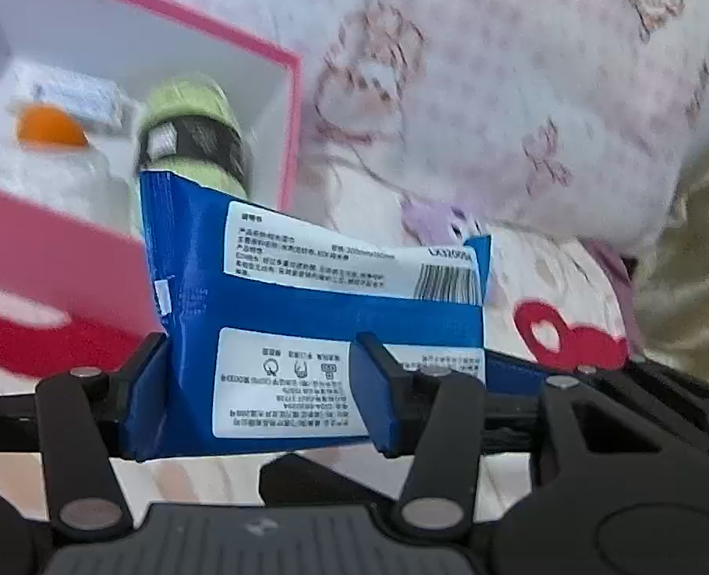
[request] Which is closest to the camera between point column 318, row 158 and the point seen at column 49, row 127?
[reply] the point seen at column 49, row 127
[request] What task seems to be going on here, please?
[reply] Picking up and moving a packet.
[request] How far would I have to move to get from the green yarn ball seen at column 193, row 127 to point column 519, row 240 in a straight line?
[reply] 39.4 centimeters
[request] If you stretched a string from the pink checked pillow seen at column 447, row 2 straight to the point seen at column 49, row 127, how long would it be?
[reply] 35.7 centimeters
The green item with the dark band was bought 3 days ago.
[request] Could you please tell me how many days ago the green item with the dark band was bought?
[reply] It was bought 3 days ago.
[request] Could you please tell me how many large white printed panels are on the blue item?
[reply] There are two large white printed panels on it.
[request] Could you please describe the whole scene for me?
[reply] A black gripper is holding a blue packet with white printed labels above patterned bedding. At the upper left is a pink-edged box containing a green item with a dark band, something with a rounded orange top, and a white packet. A pale pillow with a pink checked pattern and stitched designs lies behind them.
[request] Pick the nearer of the pink checked pillow seen at column 447, row 2 and the green yarn ball seen at column 193, row 127.
[reply] the green yarn ball
